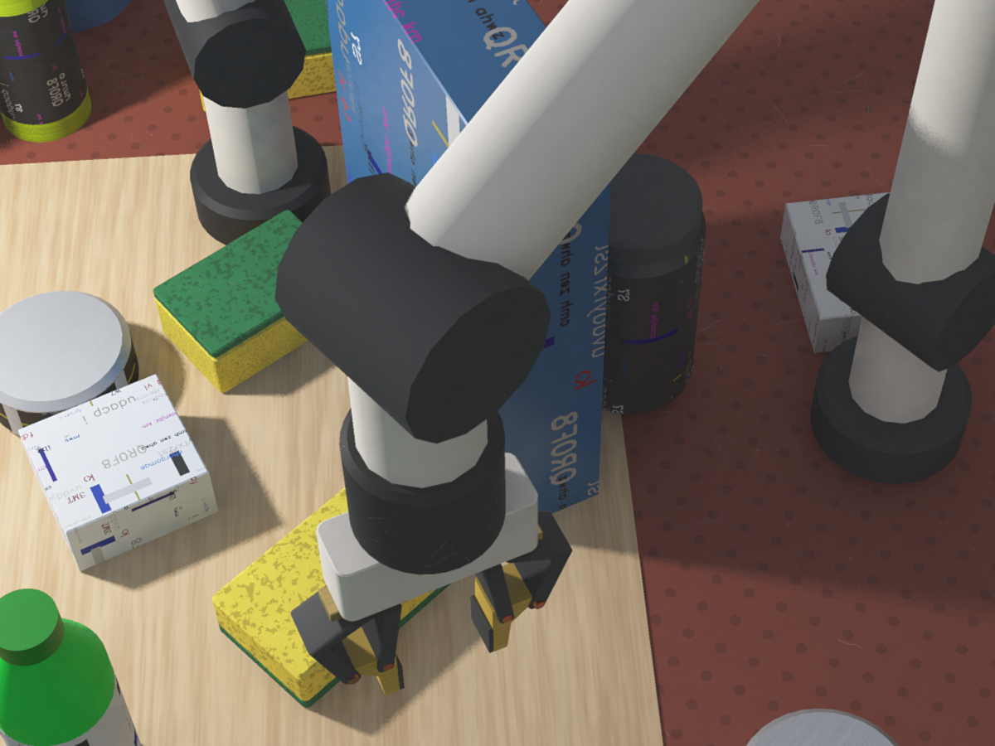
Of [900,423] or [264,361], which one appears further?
[264,361]

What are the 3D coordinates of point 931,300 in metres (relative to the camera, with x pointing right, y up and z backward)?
(0.206, 0.034, -0.898)

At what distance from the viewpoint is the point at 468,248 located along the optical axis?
23.71 inches

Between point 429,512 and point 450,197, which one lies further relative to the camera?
point 429,512

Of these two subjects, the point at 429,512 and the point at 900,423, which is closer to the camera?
the point at 429,512

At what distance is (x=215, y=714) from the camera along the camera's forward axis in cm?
92.8

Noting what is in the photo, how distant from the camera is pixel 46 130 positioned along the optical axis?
1169 millimetres

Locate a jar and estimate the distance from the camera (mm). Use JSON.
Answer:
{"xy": [652, 283], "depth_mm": 944}

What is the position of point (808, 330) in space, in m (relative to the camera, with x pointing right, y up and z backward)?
(0.176, 0.024, -1.067)

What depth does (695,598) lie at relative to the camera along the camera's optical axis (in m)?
0.965

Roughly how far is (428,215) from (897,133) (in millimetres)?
629

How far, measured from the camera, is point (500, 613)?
0.777m

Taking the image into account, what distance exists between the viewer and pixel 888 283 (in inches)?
35.84

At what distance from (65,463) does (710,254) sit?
390 millimetres

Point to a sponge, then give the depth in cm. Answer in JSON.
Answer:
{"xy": [232, 306], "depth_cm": 103.9}

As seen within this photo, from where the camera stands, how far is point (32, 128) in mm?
1167

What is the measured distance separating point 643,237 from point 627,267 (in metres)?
0.019

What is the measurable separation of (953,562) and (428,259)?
0.475 metres

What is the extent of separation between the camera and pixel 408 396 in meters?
0.592
